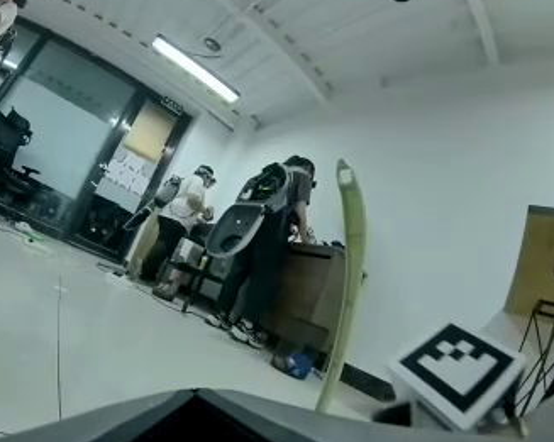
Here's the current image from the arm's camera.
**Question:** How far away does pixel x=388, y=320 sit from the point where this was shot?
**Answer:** That's 63.3 inches.

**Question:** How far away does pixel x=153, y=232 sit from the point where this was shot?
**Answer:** That's 115.0 inches.

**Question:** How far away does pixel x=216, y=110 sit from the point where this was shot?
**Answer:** That's 149.3 inches.

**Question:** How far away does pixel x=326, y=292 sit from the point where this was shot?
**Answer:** That's 59.7 inches.

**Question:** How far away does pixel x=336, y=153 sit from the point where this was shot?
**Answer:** That's 105.3 inches.

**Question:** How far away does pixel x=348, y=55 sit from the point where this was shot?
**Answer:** That's 105.1 inches.

